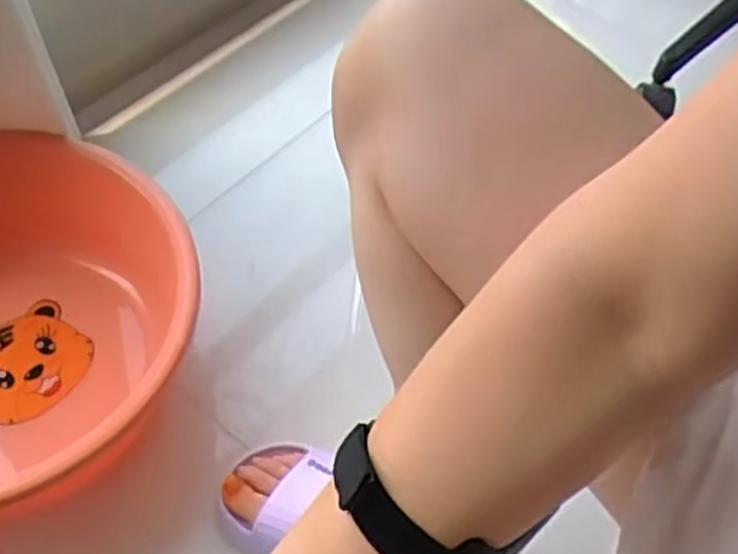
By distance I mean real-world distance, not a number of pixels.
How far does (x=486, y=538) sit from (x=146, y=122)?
42.73 inches

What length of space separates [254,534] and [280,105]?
32.00 inches

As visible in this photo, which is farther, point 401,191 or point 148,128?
point 148,128

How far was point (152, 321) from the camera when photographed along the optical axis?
0.707 meters

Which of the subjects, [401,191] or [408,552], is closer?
[408,552]

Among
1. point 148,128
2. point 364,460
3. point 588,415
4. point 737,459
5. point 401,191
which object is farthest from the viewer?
point 148,128

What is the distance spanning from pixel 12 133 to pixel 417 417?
540 millimetres

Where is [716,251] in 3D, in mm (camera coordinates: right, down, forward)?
(109, -8, 259)

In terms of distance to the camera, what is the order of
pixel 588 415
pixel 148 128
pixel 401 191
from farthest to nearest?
1. pixel 148 128
2. pixel 401 191
3. pixel 588 415

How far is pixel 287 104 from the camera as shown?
126.6 cm

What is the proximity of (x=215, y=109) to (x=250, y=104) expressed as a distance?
5.6cm

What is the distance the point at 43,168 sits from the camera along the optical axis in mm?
706

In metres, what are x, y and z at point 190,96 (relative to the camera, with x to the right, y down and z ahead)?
(-0.282, -0.284, 1.216)

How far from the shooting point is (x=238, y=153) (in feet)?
4.422

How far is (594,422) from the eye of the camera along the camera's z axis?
300 mm

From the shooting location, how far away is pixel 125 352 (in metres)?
0.741

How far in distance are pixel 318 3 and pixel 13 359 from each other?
2.674 feet

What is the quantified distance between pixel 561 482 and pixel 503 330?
66 mm

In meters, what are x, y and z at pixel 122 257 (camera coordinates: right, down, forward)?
(-0.237, -0.018, 0.734)

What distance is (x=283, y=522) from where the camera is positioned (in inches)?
24.40

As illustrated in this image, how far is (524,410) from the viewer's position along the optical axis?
30.0 centimetres

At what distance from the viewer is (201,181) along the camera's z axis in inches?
54.11

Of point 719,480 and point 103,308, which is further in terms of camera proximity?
point 103,308
